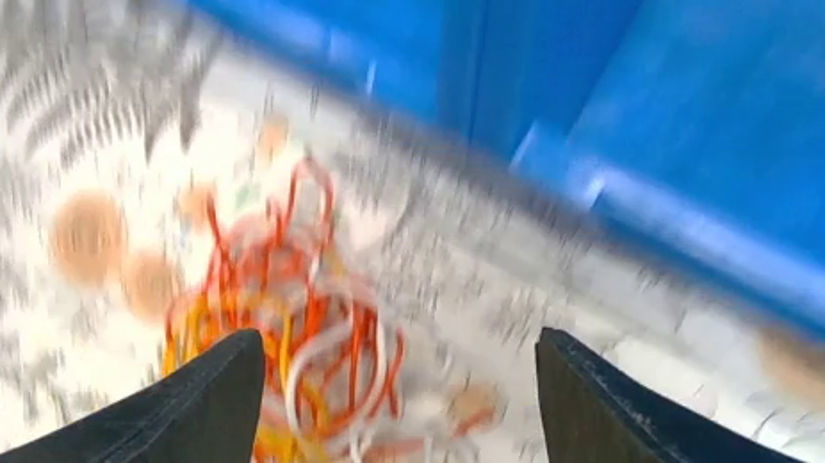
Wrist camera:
Would the gripper have to move left or right to meet the blue bin @ (770, 125)? Tell me briefly.
The blue bin @ (770, 125)? right.

How far does the hand need to go straight ahead to be even with the blue bin @ (770, 125)? Tell me briefly.
About 99 millimetres along the axis.

